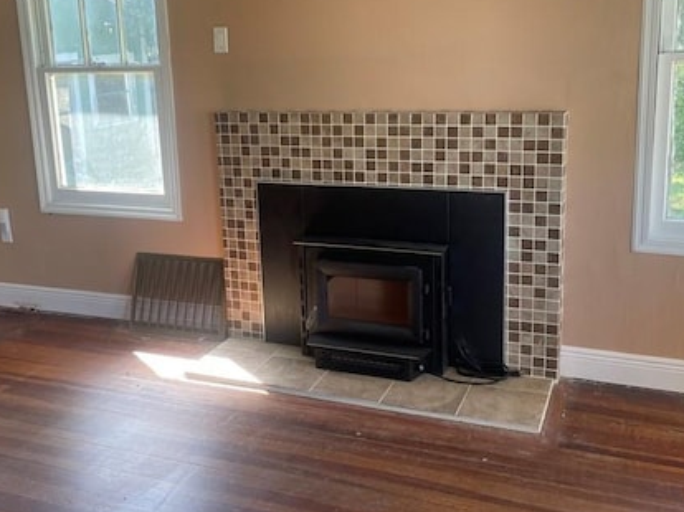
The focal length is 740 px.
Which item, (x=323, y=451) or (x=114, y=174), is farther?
(x=114, y=174)

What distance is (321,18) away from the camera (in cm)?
319

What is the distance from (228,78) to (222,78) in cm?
4

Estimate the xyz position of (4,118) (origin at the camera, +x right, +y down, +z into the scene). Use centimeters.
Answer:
(-187, -76, 393)

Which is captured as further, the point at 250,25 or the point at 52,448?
the point at 250,25

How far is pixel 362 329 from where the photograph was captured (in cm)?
328

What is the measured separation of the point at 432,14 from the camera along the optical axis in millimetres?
3019

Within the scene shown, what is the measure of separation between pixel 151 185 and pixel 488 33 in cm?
187

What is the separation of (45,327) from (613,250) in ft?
9.33

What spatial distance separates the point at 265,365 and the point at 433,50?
1558 millimetres

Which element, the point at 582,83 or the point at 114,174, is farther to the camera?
the point at 114,174

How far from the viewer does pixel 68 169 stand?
396cm

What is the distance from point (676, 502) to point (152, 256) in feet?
8.54

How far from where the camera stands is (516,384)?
314 cm

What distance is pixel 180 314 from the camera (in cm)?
379

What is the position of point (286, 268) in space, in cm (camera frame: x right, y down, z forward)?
(-26, 6, 349)

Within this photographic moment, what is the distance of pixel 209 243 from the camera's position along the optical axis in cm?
372

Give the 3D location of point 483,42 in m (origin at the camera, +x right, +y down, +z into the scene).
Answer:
(0.57, -0.86, 2.98)

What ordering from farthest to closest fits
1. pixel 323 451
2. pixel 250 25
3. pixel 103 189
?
1. pixel 103 189
2. pixel 250 25
3. pixel 323 451

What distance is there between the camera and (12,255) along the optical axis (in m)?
4.18

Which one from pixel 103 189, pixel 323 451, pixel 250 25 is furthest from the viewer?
pixel 103 189

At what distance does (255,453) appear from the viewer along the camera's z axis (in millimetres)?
2648

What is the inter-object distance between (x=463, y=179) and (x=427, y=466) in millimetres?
1176
